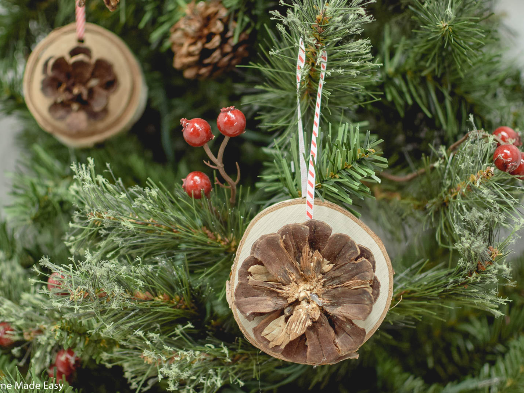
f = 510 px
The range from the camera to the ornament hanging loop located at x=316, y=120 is 24.2 centimeters.
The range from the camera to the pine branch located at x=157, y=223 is 25.2 centimeters.
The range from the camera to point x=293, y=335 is 22.3 centimeters.
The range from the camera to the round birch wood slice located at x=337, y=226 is 24.1 centimeters.
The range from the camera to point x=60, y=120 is 33.5 centimeters.
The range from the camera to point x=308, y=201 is 23.6 centimeters.
